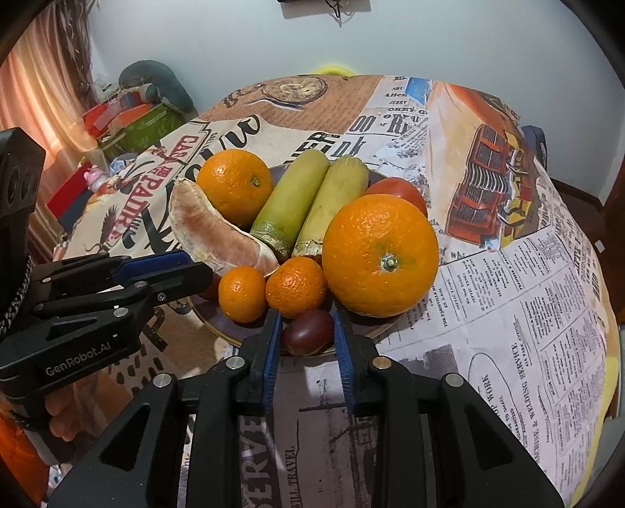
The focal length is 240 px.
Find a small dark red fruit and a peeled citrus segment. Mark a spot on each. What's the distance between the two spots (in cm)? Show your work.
Small dark red fruit: pixel (309, 334), depth ≈ 11.1 cm
Peeled citrus segment: pixel (207, 237), depth ≈ 16.3 cm
Difference in the image plane ≈ 8.8 cm
Depth difference = 16.3 - 11.1 = 5.2 cm
Straight-line distance = √(difference in the image plane² + depth difference²) = √(8.8² + 5.2²) = 10.2 cm
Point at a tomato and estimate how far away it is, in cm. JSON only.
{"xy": [393, 186], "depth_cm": 14.7}
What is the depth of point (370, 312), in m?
0.115
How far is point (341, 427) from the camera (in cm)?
10.8
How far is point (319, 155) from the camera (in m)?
0.206
